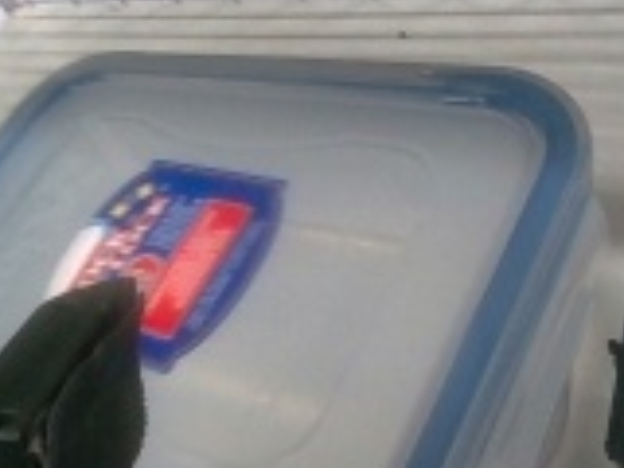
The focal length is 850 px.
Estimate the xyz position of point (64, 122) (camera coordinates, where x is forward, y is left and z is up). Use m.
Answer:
(0.167, 0.048, 0.021)

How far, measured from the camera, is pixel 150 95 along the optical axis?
0.526 ft

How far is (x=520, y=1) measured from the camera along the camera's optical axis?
22.4cm

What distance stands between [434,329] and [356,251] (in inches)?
0.61

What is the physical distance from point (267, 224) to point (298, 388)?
0.091 feet

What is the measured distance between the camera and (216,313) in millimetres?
104

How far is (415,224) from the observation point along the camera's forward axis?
0.102 metres

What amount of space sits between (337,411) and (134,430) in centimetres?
2.1

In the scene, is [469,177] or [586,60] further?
[586,60]

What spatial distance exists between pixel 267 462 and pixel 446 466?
1.9cm

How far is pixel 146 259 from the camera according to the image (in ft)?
0.395

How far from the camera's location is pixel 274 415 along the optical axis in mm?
93

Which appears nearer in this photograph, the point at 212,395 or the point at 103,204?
the point at 212,395

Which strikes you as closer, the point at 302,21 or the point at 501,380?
the point at 501,380

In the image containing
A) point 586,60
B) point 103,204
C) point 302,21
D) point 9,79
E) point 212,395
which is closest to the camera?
point 212,395

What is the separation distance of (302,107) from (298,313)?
0.045 m

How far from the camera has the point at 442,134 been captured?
0.371 feet

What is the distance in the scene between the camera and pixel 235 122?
0.458ft

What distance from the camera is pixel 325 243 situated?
0.106 metres

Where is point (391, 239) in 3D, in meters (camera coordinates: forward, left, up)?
(0.102, -0.009, -0.001)

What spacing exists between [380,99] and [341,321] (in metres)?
0.042

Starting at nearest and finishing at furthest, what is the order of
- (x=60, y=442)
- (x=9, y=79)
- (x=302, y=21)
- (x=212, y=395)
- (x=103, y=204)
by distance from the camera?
(x=60, y=442), (x=212, y=395), (x=103, y=204), (x=302, y=21), (x=9, y=79)

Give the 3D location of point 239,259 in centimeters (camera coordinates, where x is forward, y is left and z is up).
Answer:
(11.0, 0.9, -0.3)
